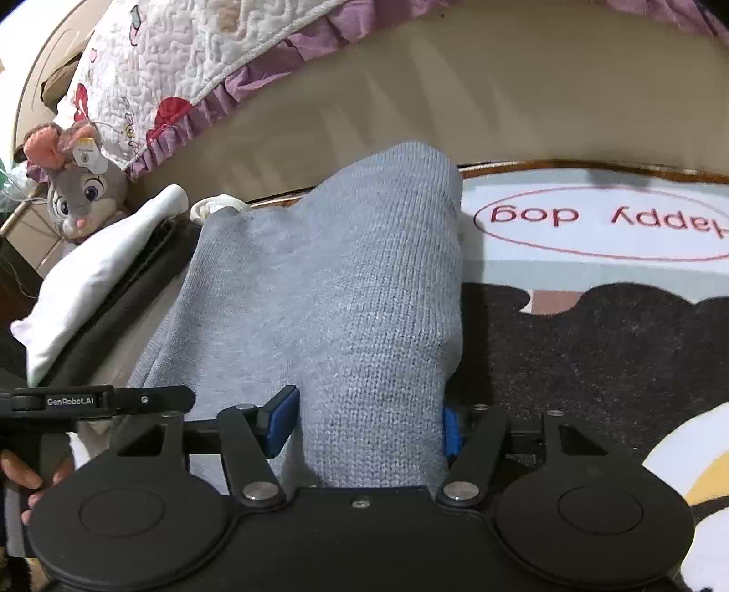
Q: What is the distance between the camera and the spot at (x=507, y=115)? Measure in inches. Roughly is fine.
A: 11 inches.
Q: Estimate the distance between the camera and the bed at (x=501, y=105). Measure in inches. Roughly is fine.
A: 11 inches.
Q: When you look at this photo, can you tell me which of the two, the spot at (x=322, y=107) or the spot at (x=526, y=393), is positioned farther away from the camera that took it?
A: The spot at (x=322, y=107).
